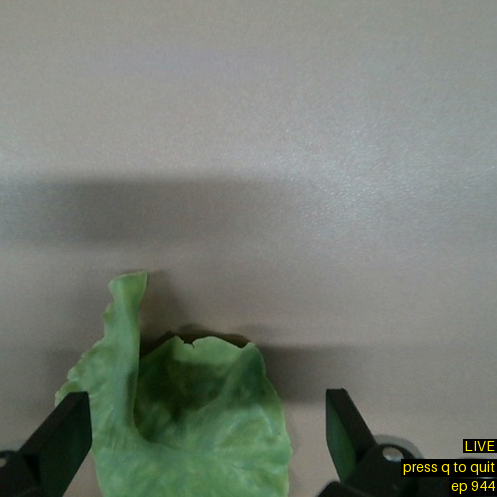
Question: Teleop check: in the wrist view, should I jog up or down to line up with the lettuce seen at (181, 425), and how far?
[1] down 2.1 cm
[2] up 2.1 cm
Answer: 1

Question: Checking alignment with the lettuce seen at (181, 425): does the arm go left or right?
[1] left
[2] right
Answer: 1

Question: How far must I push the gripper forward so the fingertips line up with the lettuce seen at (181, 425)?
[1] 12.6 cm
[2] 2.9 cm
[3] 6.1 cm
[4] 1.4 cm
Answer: 4

